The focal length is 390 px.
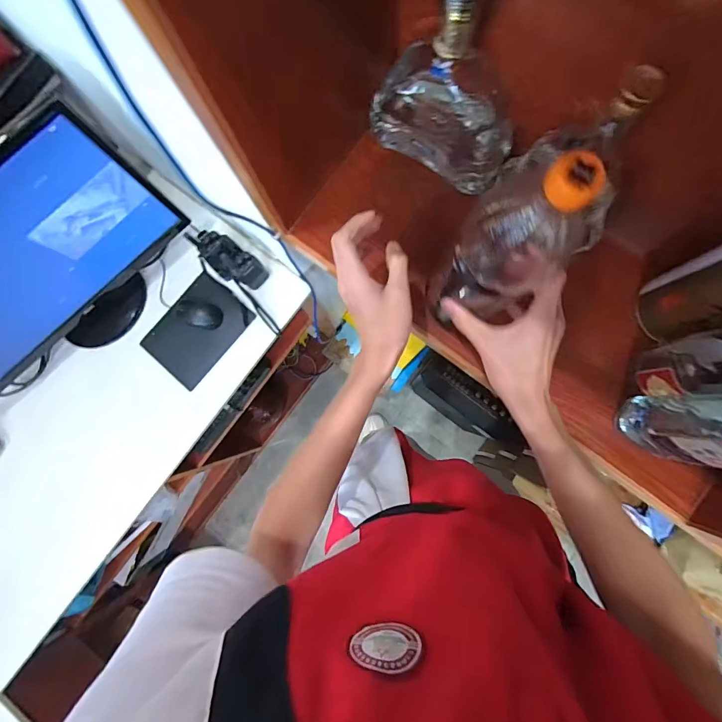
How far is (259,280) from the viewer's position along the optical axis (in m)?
0.76

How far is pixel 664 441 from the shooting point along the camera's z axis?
0.42 meters

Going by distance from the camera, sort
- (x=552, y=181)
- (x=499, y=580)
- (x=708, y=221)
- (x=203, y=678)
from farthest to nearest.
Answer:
1. (x=708, y=221)
2. (x=499, y=580)
3. (x=552, y=181)
4. (x=203, y=678)

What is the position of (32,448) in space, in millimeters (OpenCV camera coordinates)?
(-688, 183, 827)

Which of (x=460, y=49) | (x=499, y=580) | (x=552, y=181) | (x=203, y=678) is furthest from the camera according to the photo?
(x=460, y=49)

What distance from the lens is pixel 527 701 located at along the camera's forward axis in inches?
8.47

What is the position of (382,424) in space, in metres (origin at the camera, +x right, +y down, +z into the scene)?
(0.081, 0.239, 1.485)

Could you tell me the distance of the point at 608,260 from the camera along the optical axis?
1.602 feet

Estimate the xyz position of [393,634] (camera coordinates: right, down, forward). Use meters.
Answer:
(0.021, 0.178, 0.256)

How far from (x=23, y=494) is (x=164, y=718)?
888mm

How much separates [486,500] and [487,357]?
0.24m

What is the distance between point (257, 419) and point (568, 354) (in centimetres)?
102.5

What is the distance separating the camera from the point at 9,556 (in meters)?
0.80

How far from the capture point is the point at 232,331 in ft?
2.58

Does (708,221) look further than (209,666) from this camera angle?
Yes

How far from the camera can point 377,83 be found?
0.50m

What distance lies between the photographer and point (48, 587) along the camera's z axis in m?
0.86

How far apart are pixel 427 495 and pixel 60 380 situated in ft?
2.56

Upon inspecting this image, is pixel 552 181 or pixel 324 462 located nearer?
pixel 552 181

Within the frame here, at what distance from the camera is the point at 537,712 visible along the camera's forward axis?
0.21 metres

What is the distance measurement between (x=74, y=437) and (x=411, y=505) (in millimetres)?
812

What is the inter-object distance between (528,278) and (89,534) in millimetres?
1109

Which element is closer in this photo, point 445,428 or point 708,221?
point 708,221
